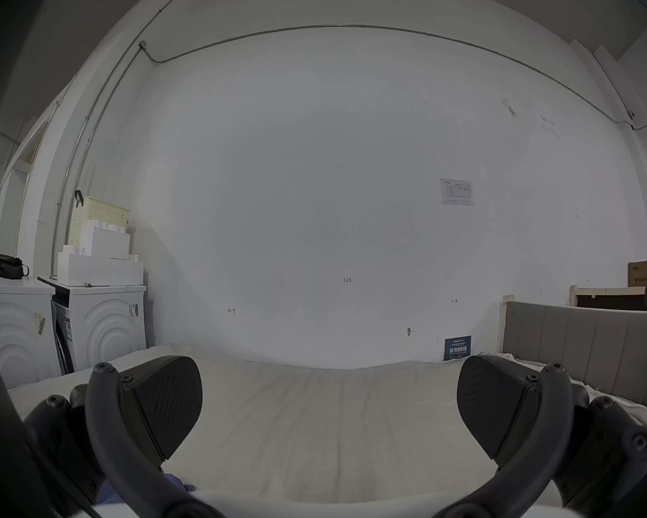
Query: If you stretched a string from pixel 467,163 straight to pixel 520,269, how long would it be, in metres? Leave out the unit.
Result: 0.78
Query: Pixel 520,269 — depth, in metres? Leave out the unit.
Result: 1.13
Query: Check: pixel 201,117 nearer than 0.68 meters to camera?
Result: no
